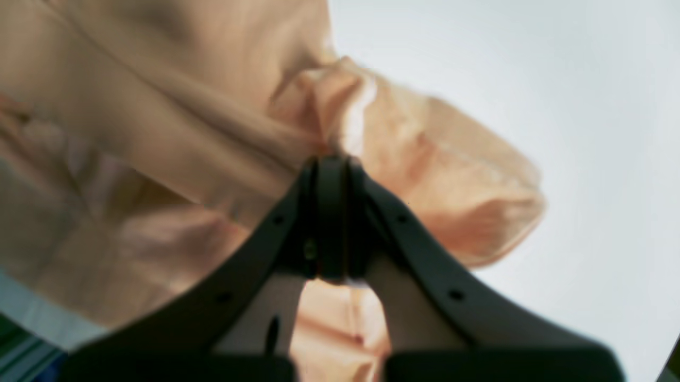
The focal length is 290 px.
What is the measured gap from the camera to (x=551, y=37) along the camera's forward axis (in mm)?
185

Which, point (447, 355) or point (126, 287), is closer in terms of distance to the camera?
point (447, 355)

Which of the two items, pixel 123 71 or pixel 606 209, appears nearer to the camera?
pixel 123 71

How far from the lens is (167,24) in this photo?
5.31 inches

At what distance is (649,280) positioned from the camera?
21.8 cm

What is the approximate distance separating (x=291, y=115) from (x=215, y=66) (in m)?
0.043

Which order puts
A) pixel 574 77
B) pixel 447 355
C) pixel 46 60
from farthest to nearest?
pixel 574 77 > pixel 46 60 > pixel 447 355

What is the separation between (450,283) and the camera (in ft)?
0.202

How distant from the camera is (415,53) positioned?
0.175 m

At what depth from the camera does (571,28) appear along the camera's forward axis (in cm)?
18.6

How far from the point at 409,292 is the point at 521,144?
17.0 cm

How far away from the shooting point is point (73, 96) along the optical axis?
13.2cm

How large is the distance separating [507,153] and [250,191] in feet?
0.519

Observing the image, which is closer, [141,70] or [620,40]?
[141,70]

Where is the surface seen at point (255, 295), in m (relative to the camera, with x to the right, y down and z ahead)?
(-0.018, 0.022, 0.060)

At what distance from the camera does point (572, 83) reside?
0.190 m

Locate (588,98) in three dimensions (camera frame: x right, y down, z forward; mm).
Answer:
(166, -62, 193)

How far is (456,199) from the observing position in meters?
0.168

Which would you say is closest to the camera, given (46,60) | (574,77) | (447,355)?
(447,355)

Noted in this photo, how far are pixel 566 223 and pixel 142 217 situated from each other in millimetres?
263

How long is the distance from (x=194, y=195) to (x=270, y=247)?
0.085 metres

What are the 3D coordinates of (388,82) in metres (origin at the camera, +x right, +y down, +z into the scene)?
(0.028, -0.065, 0.173)

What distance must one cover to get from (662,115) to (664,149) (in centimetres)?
2.5
